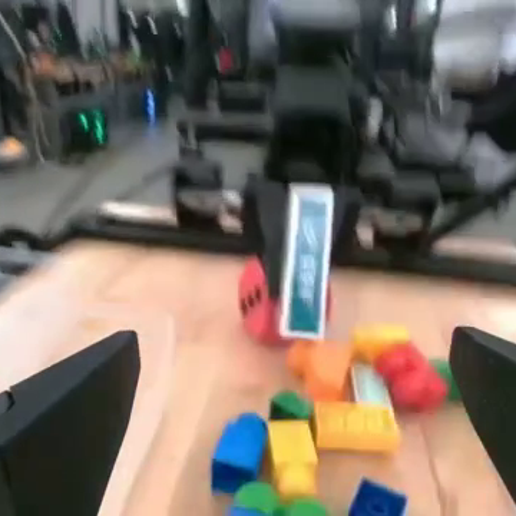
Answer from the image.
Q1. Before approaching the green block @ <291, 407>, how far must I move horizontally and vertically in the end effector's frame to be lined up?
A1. right: 23 mm and down: 180 mm

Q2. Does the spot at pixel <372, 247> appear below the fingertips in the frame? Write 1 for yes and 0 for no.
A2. 0

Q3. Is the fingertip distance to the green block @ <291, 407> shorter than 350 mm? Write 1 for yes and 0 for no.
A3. 1

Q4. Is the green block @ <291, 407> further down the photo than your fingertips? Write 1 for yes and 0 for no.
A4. 1

